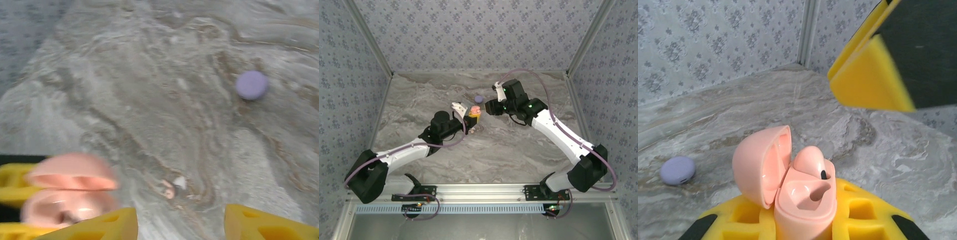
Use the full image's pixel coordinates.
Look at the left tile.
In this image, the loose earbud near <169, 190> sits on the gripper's left.
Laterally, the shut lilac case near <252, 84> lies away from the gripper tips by 11.6 centimetres to the right.
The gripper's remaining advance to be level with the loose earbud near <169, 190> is 19.7 centimetres.
